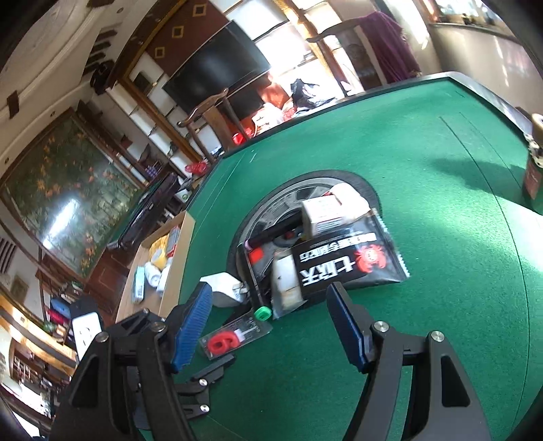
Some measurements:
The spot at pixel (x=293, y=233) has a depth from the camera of 0.27 metres.
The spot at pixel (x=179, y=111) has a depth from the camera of 2.28 metres.
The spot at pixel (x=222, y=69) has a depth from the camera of 1.65 metres.
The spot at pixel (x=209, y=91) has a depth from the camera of 1.91 metres.
